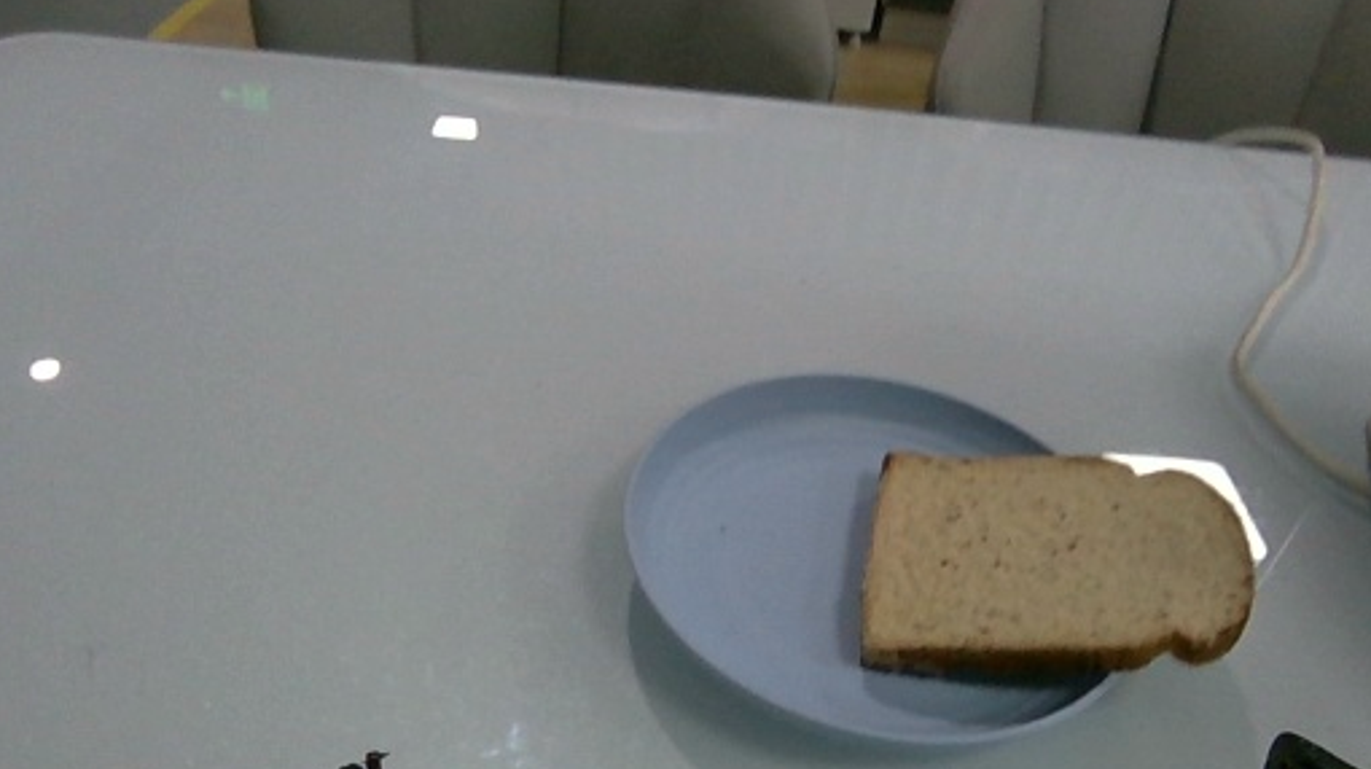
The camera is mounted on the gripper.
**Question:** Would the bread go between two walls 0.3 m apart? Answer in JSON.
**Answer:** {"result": true}

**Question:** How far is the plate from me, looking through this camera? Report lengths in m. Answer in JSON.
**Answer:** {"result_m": 0.452}

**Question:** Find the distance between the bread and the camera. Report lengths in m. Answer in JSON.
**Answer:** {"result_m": 0.387}

